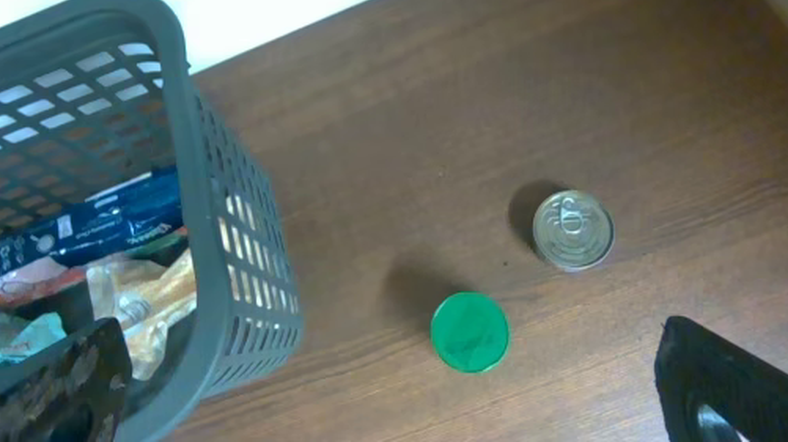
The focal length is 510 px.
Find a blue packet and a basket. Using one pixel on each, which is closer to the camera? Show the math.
Blue packet: pixel (126, 216), depth ≈ 50.3 cm
Basket: pixel (57, 106), depth ≈ 43.1 cm
Depths: 43.1 < 50.3
Answer: basket
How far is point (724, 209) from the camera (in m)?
0.50
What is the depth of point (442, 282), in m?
0.53
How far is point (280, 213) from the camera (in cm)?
58.3
